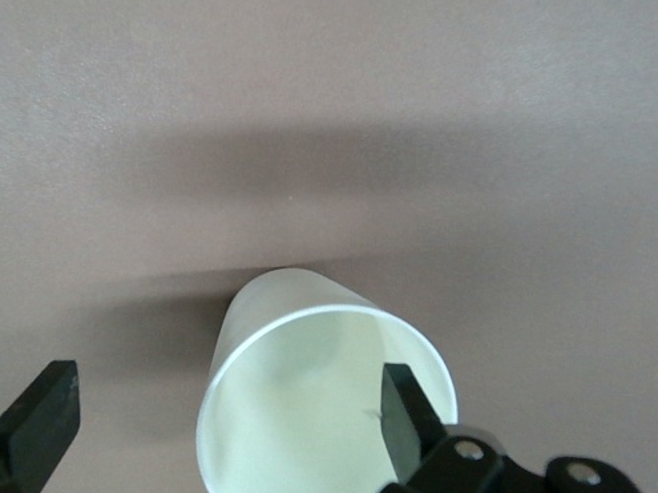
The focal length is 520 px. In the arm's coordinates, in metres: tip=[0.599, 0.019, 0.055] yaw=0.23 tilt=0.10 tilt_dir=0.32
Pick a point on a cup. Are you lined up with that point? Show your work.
Cup: pixel (289, 429)
Going straight down, the gripper lands at: (224, 327)
Gap right in the picture ≈ 0.023 m
Gap up in the picture ≈ -0.030 m
Picture right, in the arm's axes = (cos(yaw), sin(yaw)) = (cos(0.23), sin(0.23)) = (0.974, 0.228)
Picture up, in the arm's axes = (-sin(yaw), cos(yaw)) = (-0.228, 0.974)
Move = gap right × picture right + gap up × picture up = 0.023 × (0.974, 0.228) + (-0.030) × (-0.228, 0.974) = (0.029, -0.024) m
Goal = tip + move = (0.599, 0.019) + (0.029, -0.024) = (0.628, -0.005) m
Length of the move = √(0.029² + (-0.024)²) = 0.038 m
Lined up (within 0.02 m)? 0.038 ≥ 0.02, so no
